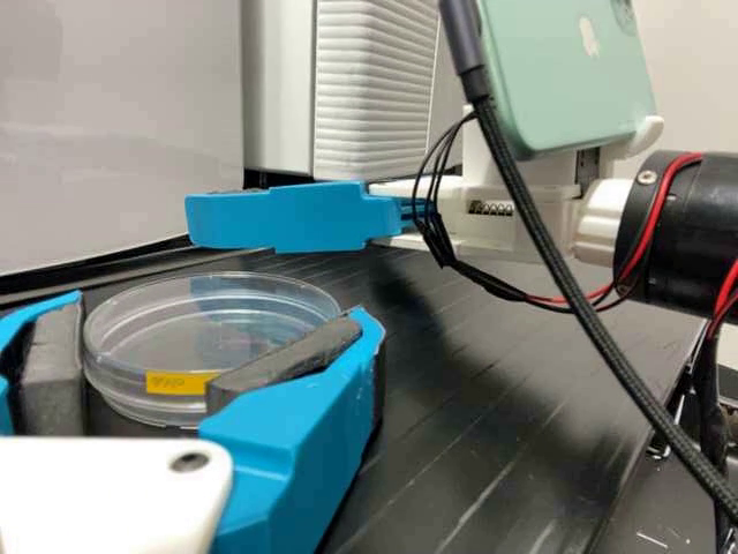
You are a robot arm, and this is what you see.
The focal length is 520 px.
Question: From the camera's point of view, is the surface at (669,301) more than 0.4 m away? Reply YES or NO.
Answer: NO.

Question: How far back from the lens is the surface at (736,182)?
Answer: 19.3 cm.

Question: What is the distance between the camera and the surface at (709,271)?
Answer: 19.6 cm.

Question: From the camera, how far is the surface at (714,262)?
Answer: 19.4 cm.

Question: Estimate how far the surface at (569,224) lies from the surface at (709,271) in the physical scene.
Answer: 5.8 cm.

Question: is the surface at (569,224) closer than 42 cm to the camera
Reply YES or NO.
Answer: YES.

